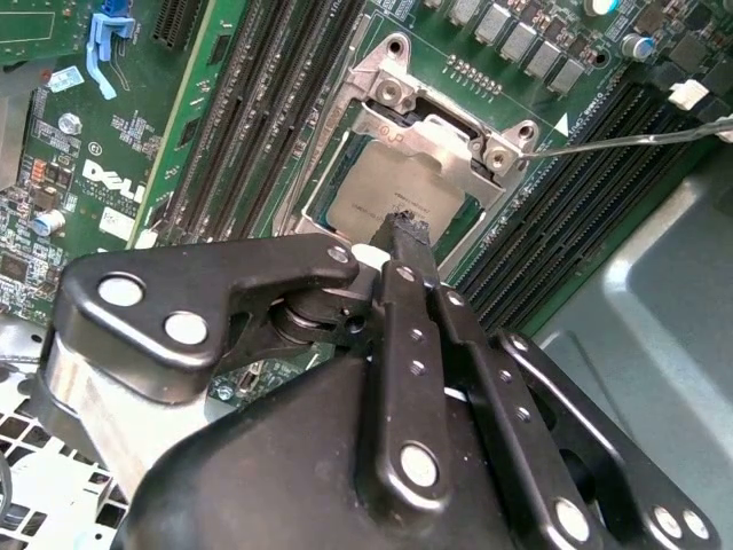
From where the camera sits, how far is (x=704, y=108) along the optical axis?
0.142 metres

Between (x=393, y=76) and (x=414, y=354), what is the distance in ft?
0.348

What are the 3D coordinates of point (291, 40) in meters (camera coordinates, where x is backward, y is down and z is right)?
(-0.150, -0.077, -0.025)

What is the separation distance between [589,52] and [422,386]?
13.6 centimetres

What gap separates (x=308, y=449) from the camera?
0.065 metres

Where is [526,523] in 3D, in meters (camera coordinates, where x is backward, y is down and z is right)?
(-0.066, 0.037, 0.024)

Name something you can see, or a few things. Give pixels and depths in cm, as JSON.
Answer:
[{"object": "chip", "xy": [368, 193], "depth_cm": 17.0}, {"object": "cover plate", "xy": [454, 140], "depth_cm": 15.4}]

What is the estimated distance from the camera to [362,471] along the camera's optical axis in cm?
6.3

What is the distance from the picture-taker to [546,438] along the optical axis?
0.270 feet

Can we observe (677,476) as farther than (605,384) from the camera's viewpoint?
No

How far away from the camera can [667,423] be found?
0.137 meters

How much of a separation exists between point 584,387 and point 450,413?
4.31 inches

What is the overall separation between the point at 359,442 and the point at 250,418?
0.017 metres

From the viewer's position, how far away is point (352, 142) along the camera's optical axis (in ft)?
0.553

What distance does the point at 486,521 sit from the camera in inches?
2.67

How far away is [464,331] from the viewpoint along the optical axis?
11.1cm

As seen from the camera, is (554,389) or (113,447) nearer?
(113,447)

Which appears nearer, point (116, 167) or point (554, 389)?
point (554, 389)
